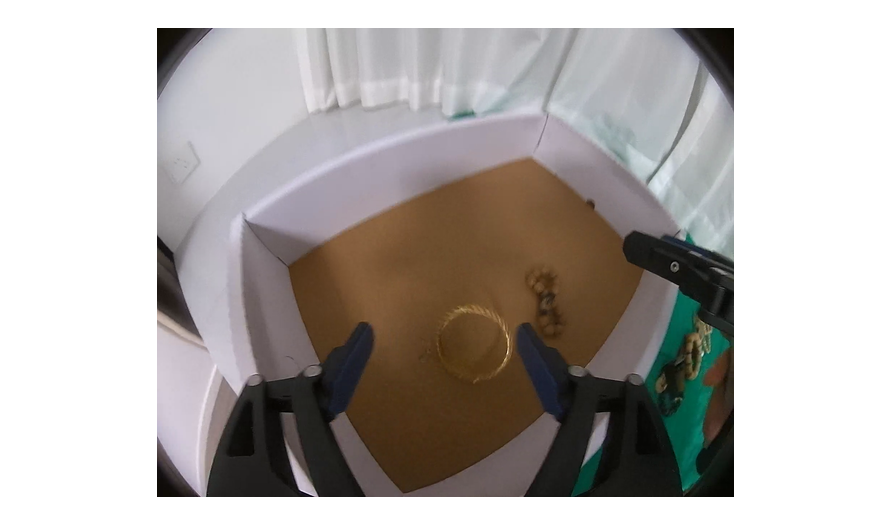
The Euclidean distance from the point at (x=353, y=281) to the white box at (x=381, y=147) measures 0.146 m.
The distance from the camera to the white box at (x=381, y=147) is 0.203 m.
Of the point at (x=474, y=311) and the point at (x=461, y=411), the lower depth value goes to the point at (x=461, y=411).
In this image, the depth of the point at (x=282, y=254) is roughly 0.215 m.
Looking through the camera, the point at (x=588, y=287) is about 0.233 m away.
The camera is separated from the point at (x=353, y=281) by 0.228 m.
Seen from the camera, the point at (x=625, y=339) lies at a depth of 0.161 m.
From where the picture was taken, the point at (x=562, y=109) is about 0.363 m away.
